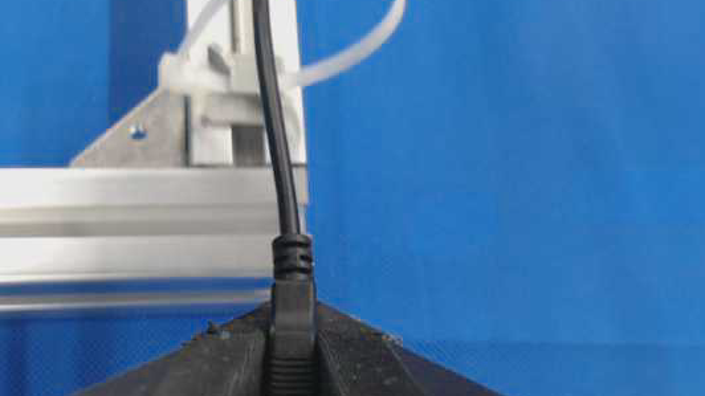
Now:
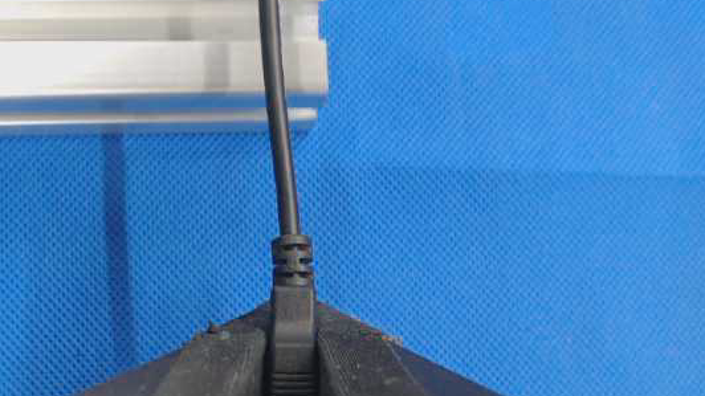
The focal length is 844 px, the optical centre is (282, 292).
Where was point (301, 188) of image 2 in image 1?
hidden
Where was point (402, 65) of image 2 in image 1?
[373, 258]
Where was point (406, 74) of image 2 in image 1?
[377, 265]
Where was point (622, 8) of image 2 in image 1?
[554, 210]
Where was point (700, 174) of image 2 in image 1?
[635, 343]
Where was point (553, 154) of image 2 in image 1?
[506, 328]
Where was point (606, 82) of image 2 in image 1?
[546, 269]
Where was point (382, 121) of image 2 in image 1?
[358, 303]
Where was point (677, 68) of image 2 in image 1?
[605, 256]
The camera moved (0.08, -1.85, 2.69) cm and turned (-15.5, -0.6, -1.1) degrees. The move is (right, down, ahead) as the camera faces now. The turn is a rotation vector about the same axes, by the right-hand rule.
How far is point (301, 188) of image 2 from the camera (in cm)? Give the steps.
Same point in image 1: hidden, so can't triangulate
Depth ≈ 19.0 cm
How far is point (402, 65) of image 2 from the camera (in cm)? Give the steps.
Same point in image 1: (373, 258)
Lens distortion: small
Without the rotation = (373, 258) rotated by (15.5, 0.6, 1.1) degrees = (390, 23)
Disparity in y = 23 - 65 = -42 px
Pixels from centre = 23 - 292 = -269 px
Depth = (focal length * move down - pixels from centre * move ahead) / disparity = (844 * (-1.85) - (-269) * 2.69) / (-42) = (-1561.4 - (-723.61)) / (-42) = -837.79 / (-42) = 19.9 cm
